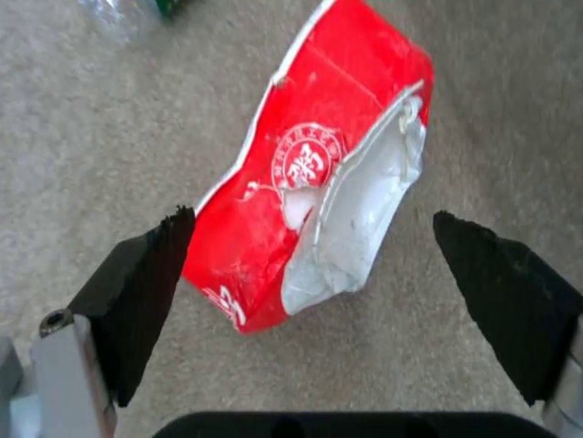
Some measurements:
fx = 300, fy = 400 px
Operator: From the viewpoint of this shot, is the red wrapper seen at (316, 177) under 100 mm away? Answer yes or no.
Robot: No.
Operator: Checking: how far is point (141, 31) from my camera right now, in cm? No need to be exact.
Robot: That's 22 cm.
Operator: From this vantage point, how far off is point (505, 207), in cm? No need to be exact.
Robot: Around 19 cm.
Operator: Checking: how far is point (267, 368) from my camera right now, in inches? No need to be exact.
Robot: It's roughly 7 in from the lens.
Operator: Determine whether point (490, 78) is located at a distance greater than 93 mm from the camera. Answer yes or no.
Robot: Yes.
